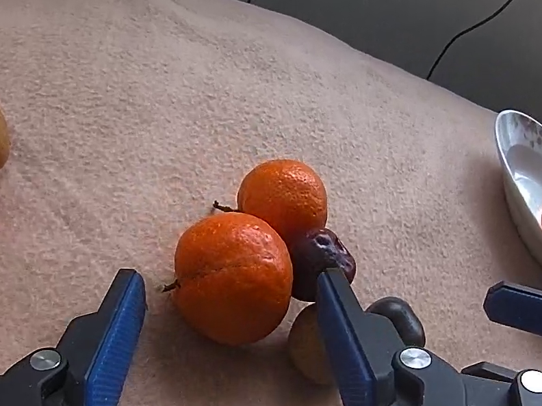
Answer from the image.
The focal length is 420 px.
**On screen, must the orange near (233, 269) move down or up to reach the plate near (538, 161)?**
Up

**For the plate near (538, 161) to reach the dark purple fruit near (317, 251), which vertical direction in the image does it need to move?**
Down

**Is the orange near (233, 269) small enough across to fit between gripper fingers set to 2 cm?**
No

